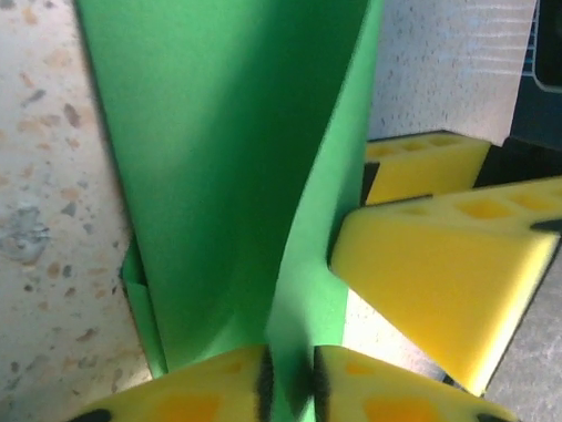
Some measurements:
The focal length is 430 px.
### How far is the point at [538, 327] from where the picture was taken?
About 8.1 cm.

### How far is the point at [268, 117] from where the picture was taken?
About 9.9 cm.

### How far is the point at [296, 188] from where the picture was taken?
About 10.9 cm.

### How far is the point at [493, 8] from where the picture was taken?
About 32.5 cm.

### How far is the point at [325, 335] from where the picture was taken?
About 9.8 cm.

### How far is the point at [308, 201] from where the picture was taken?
About 8.4 cm.

